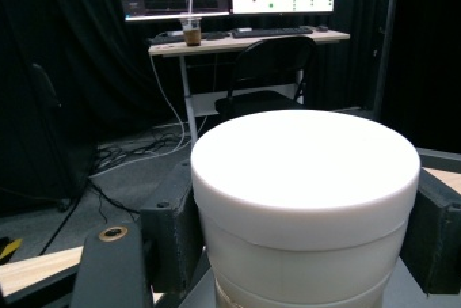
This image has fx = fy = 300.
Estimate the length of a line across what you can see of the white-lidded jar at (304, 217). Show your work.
Physical size ≈ 4.8 cm
Endpoints: (201, 217), (408, 217)
Size in pixels = 408 − 201 = 207 px
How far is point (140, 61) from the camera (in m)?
1.91
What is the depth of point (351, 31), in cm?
231.0
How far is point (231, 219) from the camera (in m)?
0.06
